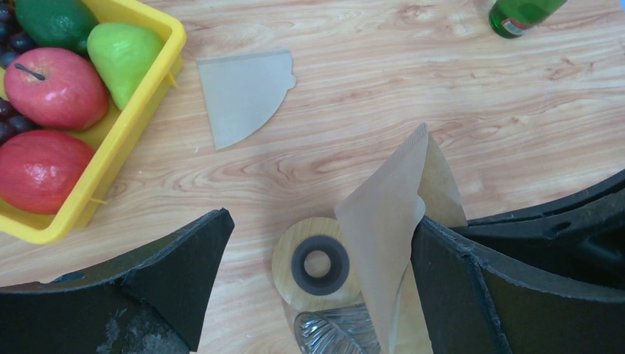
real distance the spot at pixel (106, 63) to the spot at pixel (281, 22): 21.1 cm
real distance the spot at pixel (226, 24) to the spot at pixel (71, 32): 16.5 cm
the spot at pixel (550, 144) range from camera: 43.2 cm
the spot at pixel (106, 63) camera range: 30.5 cm
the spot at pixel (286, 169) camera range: 37.3 cm
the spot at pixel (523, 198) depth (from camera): 40.8 cm
